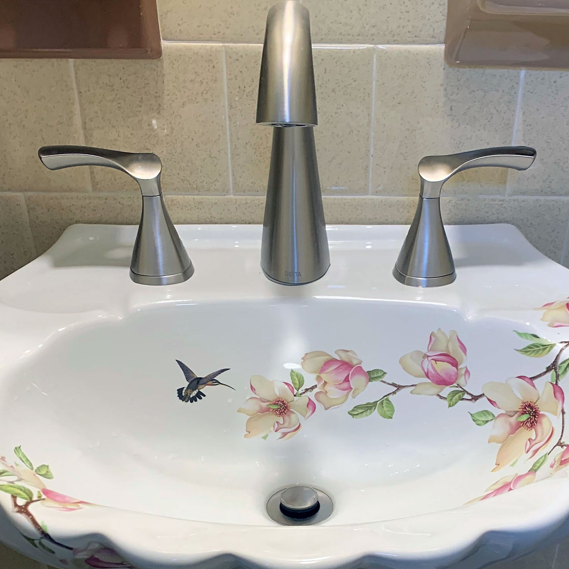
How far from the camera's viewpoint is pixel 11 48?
589 millimetres

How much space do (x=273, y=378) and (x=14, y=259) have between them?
0.35m

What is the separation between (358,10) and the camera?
22.6 inches

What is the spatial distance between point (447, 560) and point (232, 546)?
11cm

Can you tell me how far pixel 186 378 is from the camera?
0.56 metres

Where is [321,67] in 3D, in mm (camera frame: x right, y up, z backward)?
(37, 218, -597)

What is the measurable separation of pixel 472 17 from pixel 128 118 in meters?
0.35

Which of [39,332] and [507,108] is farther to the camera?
[507,108]

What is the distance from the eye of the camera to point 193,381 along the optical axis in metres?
0.56

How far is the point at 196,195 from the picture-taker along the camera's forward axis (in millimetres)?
655

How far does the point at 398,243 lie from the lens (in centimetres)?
64

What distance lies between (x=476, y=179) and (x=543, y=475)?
338 mm

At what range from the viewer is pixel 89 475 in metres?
0.47

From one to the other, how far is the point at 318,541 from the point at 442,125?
0.45m

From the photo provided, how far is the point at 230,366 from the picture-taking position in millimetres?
566

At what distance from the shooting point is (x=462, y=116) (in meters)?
0.61

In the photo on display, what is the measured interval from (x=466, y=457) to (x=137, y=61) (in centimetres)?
49

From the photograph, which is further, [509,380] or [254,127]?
[254,127]

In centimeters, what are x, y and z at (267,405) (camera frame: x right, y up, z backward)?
(-2, -11, -57)

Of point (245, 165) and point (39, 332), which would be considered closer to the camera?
point (39, 332)

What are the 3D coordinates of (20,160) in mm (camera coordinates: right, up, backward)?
(-283, 133, -647)
